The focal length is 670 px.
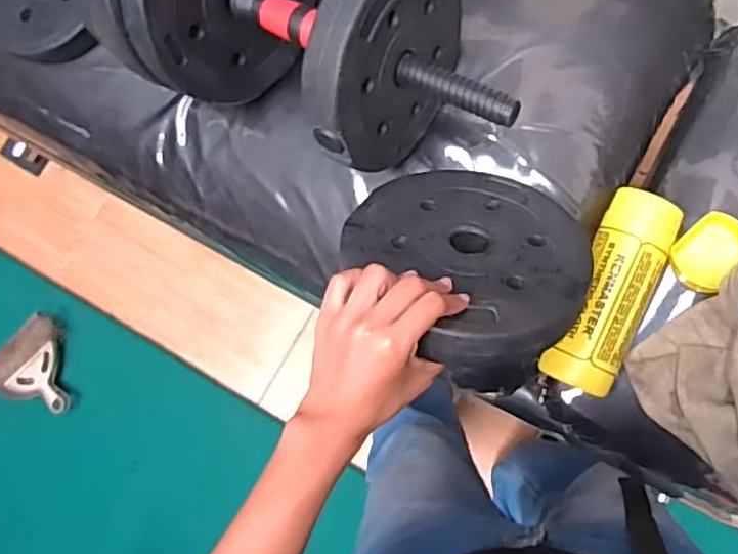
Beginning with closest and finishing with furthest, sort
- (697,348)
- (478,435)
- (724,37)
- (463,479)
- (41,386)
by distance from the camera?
(697,348)
(724,37)
(463,479)
(478,435)
(41,386)

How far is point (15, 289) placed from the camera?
1429 mm

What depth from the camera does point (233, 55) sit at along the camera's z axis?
615 mm

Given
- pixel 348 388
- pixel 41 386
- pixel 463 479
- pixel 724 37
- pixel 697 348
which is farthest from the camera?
pixel 41 386

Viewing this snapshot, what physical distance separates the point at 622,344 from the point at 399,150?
10.17 inches

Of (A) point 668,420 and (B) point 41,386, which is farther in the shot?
(B) point 41,386

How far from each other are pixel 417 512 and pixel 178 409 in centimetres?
88.7

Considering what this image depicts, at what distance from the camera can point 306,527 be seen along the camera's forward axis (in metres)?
0.42

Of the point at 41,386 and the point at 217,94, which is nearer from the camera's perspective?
the point at 217,94

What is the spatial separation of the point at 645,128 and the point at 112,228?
111.8 cm

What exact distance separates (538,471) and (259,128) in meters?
0.65

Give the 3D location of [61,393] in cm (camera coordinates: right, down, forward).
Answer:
(-57.8, 22.5, 138.4)

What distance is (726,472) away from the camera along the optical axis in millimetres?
533

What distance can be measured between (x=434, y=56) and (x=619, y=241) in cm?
22.6

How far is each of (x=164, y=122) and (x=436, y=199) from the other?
0.32 meters

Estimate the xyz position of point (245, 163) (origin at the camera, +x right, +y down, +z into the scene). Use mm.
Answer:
(-115, -110, 667)

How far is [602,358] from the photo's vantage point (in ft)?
1.80

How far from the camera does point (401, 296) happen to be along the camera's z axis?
433mm

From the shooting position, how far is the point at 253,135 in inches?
25.79

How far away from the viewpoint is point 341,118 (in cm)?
49.6

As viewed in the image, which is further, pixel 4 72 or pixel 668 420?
pixel 4 72

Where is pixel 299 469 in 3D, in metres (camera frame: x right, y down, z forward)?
(-0.040, 0.119, 0.422)

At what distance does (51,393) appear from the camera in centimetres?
137.7
